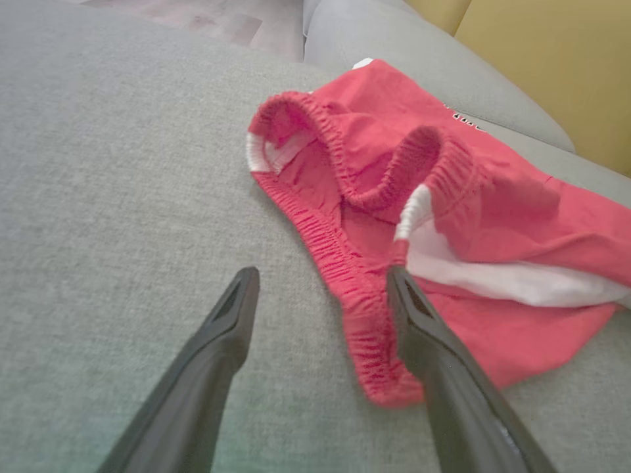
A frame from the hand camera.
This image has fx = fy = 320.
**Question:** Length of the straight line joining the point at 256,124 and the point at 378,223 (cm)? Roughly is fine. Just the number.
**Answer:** 8

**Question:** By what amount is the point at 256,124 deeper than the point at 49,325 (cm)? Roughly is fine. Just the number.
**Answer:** 5

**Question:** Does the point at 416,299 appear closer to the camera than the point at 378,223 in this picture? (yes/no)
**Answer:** yes

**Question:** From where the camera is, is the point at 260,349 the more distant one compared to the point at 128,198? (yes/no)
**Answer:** no

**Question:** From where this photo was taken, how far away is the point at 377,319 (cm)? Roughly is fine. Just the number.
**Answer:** 12

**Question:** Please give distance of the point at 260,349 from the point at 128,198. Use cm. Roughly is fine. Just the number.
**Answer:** 9

